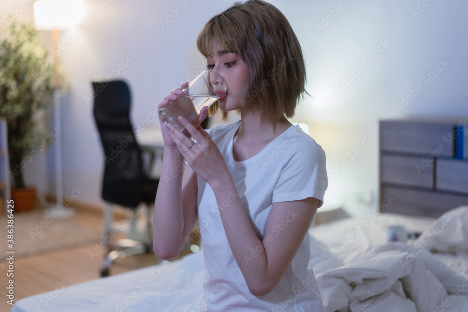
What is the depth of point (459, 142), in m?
2.268
